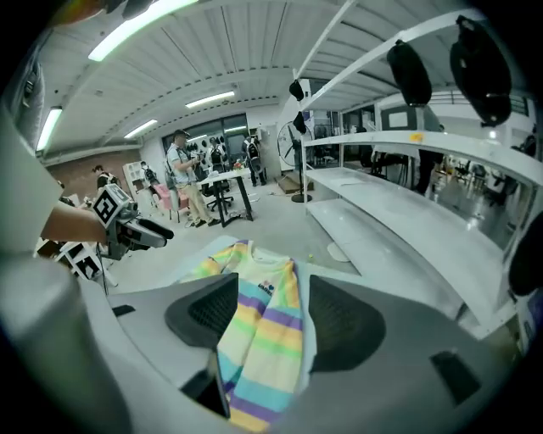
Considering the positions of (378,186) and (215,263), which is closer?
(215,263)

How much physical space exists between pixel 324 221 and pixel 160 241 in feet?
4.659

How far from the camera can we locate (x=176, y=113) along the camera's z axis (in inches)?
109.87

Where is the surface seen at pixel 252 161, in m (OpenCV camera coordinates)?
(-0.604, -1.508, 3.506)

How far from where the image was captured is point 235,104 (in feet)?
11.266

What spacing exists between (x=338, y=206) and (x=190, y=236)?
2248 millimetres

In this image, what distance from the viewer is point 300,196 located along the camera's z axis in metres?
2.527

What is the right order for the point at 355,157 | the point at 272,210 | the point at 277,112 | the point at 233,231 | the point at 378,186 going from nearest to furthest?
the point at 378,186
the point at 233,231
the point at 272,210
the point at 277,112
the point at 355,157

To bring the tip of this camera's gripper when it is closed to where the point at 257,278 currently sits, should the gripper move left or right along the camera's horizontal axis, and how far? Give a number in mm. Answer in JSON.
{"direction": "left", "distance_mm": 36}

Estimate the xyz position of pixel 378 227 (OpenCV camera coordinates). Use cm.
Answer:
(109.5, 14.4, 110.7)

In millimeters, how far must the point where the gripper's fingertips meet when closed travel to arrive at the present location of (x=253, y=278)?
259

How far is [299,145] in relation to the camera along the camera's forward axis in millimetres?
1974

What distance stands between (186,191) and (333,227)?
2054 mm

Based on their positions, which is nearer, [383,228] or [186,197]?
[383,228]

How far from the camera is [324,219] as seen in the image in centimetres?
142.8

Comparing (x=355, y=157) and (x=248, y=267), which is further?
(x=355, y=157)

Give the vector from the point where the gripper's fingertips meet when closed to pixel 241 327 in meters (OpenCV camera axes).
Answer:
(-0.056, 0.172, 0.093)

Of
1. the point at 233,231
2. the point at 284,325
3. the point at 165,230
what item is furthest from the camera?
the point at 233,231

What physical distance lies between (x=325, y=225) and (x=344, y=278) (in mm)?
1118

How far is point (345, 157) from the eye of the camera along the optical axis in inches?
186.60

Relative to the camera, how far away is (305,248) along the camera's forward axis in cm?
129.5

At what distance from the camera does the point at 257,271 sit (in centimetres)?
34.7

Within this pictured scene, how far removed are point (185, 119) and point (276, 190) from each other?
4179 millimetres

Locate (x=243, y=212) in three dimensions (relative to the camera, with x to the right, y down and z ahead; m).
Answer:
(-0.480, -0.024, 2.051)

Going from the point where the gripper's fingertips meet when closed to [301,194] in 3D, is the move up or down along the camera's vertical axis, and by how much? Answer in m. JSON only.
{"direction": "up", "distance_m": 0.436}

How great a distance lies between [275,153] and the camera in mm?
4071

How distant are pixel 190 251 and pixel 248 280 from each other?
5.144 feet
